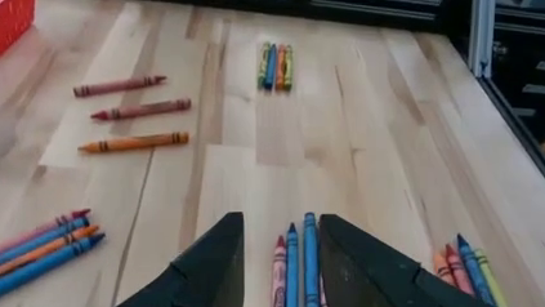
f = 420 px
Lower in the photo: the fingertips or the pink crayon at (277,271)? The pink crayon at (277,271)
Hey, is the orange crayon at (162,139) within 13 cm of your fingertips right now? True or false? False
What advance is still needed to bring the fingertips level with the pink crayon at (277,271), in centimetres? 14.1 cm
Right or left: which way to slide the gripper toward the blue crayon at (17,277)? Left
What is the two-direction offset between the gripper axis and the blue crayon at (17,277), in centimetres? 15.1 cm to the left / 10.1 cm down
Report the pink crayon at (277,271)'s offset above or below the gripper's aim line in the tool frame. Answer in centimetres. 11.1 cm down
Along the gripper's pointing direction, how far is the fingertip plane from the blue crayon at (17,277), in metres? 0.118 m
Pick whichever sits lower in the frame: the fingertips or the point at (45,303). The point at (45,303)
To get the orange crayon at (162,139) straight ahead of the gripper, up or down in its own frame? Down
